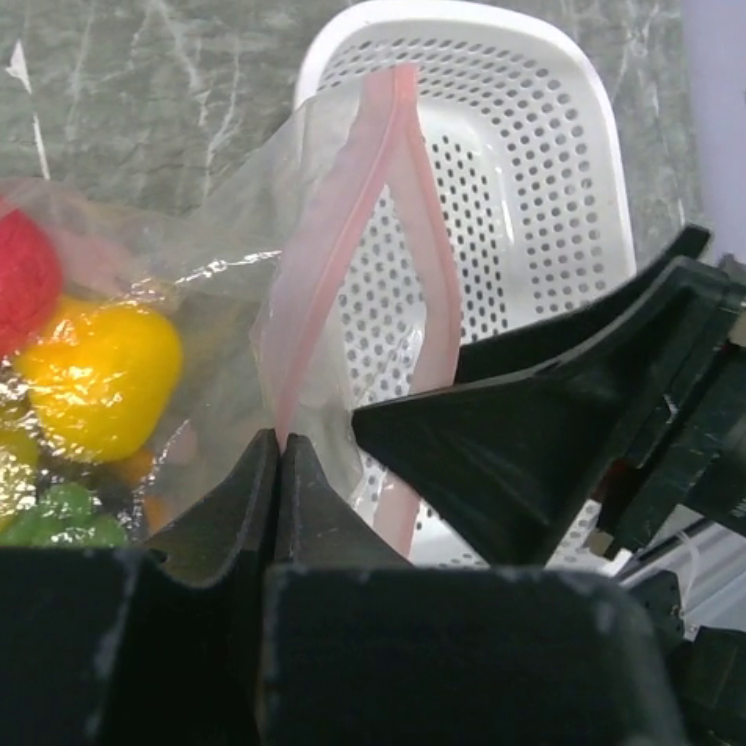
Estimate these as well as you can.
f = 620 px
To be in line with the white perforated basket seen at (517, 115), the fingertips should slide 14.8 centimeters right.
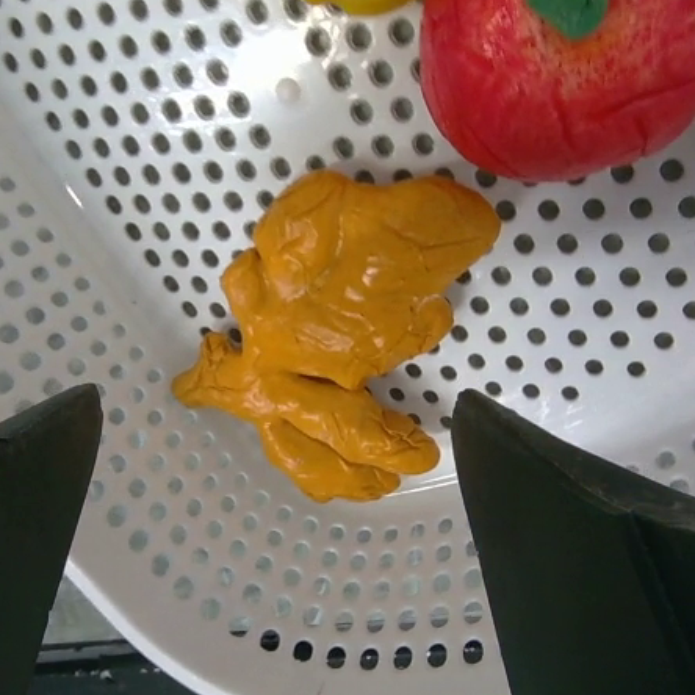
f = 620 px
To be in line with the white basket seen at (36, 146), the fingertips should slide 9.2 centimeters left.
